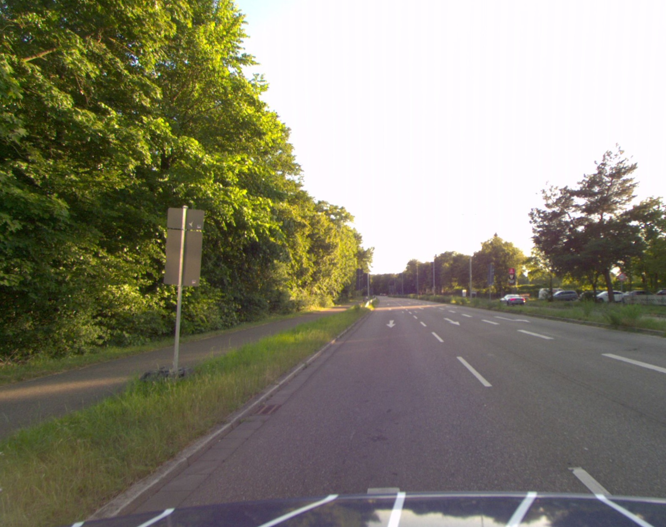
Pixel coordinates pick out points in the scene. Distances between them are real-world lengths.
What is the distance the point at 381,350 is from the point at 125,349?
705cm

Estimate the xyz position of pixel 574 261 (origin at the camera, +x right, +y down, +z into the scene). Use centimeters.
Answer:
(2220, -28, 3214)

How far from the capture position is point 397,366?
8673mm

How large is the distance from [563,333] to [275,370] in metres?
10.6

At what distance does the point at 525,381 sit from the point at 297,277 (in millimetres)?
23998

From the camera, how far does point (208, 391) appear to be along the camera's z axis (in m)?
6.03

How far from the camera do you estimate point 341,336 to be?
48.7 ft

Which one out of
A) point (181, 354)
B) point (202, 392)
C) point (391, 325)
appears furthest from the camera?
point (391, 325)

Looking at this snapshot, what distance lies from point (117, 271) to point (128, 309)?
131 cm

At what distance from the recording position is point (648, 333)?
34.3 feet

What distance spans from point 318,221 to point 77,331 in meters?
28.0

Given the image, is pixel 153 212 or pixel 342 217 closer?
pixel 153 212

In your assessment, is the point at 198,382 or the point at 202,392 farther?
the point at 198,382

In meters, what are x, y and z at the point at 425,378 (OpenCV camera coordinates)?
(1.89, 2.27, 7.31)

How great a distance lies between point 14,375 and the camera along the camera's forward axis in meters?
8.83

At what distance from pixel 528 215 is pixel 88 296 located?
3689 cm

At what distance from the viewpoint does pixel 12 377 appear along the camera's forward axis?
860cm

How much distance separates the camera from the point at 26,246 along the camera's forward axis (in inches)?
377

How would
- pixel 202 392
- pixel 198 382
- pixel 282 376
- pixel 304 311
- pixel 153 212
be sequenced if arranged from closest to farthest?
1. pixel 202 392
2. pixel 198 382
3. pixel 282 376
4. pixel 153 212
5. pixel 304 311

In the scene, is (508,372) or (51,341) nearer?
(508,372)

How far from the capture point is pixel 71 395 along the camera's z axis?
23.4ft

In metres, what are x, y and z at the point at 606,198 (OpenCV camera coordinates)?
(24.68, -5.98, 31.55)

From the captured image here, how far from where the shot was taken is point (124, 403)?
18.1 feet
